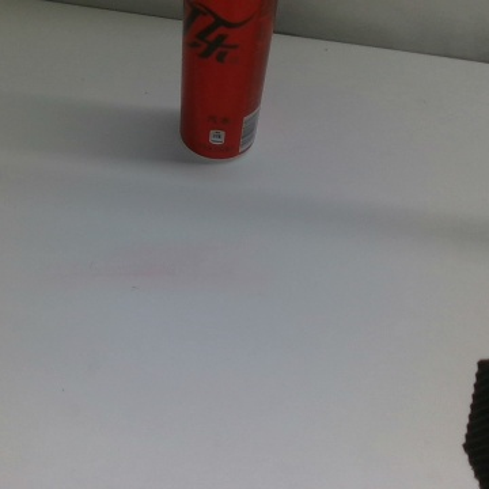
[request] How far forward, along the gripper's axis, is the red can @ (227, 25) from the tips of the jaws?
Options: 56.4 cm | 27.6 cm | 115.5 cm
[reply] 27.6 cm
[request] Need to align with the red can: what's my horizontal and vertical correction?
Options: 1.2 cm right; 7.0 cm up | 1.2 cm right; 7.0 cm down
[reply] 1.2 cm right; 7.0 cm up
